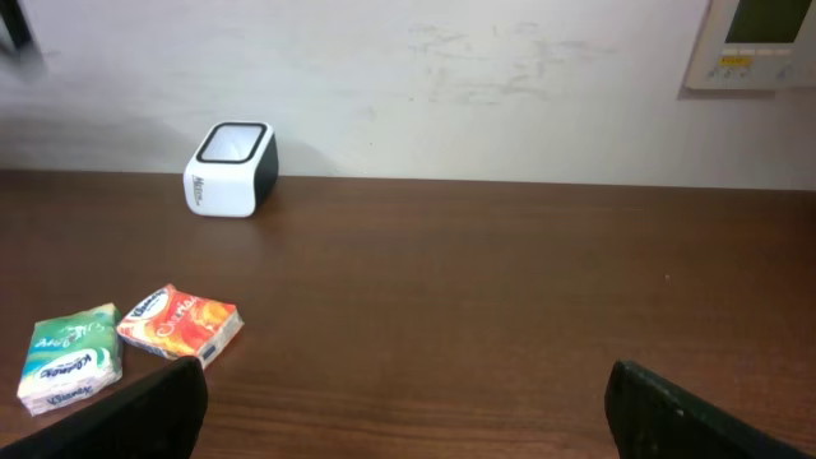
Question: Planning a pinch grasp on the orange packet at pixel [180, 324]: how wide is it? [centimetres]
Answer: approximately 5.0 cm

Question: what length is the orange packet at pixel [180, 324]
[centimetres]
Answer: approximately 8.1 cm

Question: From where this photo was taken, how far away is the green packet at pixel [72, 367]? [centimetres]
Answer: approximately 27.7 cm

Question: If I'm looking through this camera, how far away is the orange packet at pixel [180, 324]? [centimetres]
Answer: approximately 31.0 cm

